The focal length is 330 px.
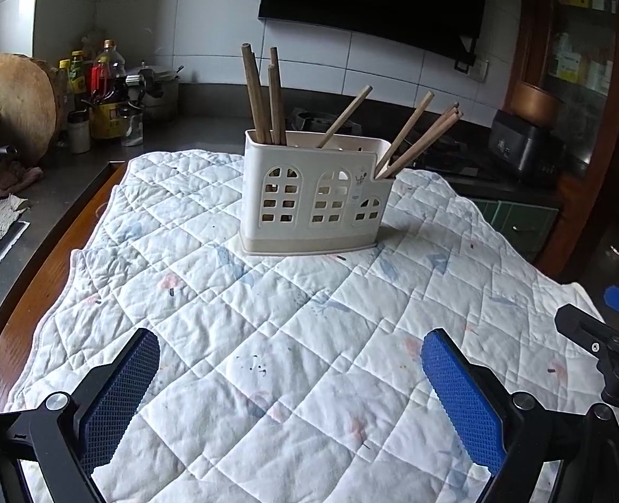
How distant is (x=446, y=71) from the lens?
3.903 feet

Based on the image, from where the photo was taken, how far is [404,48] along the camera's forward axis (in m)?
1.11

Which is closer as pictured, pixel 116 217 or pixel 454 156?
pixel 116 217

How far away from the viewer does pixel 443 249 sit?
0.50 meters

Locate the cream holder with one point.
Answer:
(314, 194)

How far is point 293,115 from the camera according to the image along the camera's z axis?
3.433ft

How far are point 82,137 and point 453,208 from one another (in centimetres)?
91.0

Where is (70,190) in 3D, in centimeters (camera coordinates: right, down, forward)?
(-47.2, -11.8, 51.8)

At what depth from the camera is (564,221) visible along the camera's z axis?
1050 mm

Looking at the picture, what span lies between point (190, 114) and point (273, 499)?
120.7cm

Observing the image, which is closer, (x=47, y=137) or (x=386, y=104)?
(x=47, y=137)

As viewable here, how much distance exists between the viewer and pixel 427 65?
116.5cm

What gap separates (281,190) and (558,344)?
0.42 metres

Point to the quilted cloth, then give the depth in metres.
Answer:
(288,321), 0.329 metres

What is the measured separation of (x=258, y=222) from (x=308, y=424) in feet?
0.78

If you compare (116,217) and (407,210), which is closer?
(116,217)

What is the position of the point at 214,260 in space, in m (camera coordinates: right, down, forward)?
(-0.115, 0.011, 0.388)

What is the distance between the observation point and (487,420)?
68 mm

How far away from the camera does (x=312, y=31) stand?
102.3 centimetres
